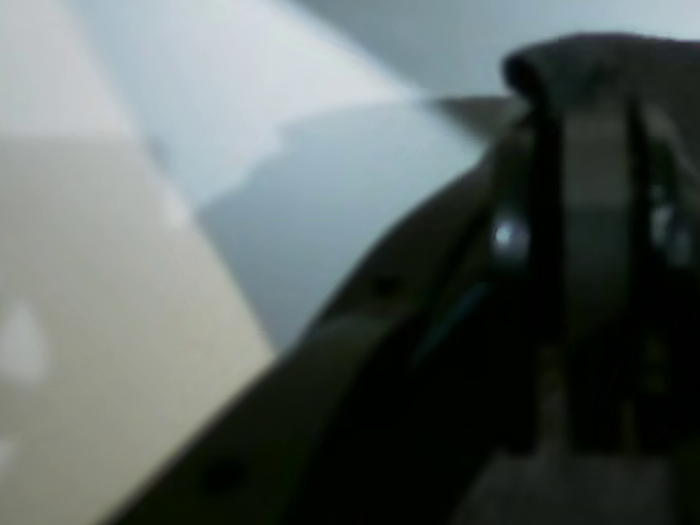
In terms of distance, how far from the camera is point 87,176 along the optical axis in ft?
0.87

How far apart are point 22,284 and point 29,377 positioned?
0.03 m

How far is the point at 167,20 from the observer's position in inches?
9.91

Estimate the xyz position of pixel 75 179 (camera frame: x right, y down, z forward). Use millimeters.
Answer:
(-75, -25, 265)

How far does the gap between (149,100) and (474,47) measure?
94 mm

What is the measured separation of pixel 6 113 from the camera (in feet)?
0.87

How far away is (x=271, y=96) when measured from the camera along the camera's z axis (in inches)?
9.78

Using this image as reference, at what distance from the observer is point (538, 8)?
227mm

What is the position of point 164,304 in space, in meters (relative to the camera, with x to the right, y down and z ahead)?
(-0.051, 0.011, 0.264)

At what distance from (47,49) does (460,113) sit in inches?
4.64

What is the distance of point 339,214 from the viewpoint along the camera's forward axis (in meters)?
0.25

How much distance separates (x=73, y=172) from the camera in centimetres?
26.5

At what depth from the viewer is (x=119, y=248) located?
0.27 metres

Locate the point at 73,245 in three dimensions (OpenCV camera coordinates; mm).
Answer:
(-76, -6, 268)

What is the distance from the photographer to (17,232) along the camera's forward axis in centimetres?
27.1

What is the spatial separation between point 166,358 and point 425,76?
112mm
